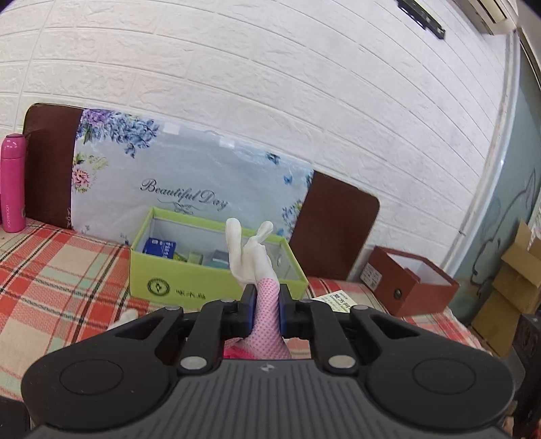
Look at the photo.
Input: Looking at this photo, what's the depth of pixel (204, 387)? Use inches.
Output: 2.0 inches.
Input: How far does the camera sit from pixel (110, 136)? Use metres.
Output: 0.374 metres.
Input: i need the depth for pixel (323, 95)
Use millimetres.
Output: 461 millimetres.
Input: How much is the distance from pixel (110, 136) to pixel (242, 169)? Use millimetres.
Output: 264 millimetres.
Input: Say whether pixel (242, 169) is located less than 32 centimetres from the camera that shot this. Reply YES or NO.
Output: NO.
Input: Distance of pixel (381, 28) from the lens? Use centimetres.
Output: 40.8 centimetres.
